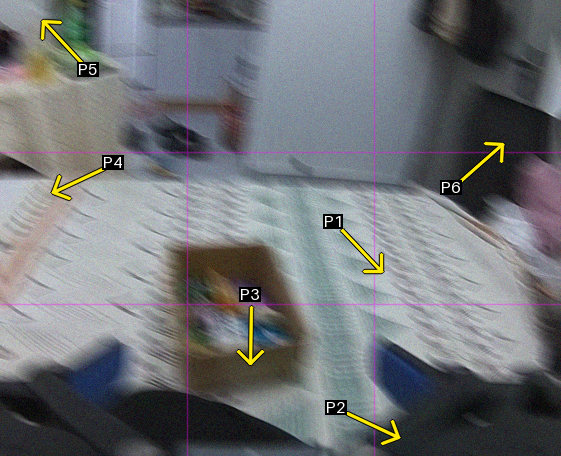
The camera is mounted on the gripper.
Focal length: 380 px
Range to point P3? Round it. 42 centimetres
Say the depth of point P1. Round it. 71 centimetres
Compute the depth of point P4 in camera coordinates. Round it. 80 centimetres
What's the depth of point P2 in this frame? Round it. 6 centimetres
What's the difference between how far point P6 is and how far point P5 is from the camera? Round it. 19 centimetres
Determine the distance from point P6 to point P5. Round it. 133 centimetres
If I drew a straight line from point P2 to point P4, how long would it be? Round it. 95 centimetres
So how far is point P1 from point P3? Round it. 38 centimetres
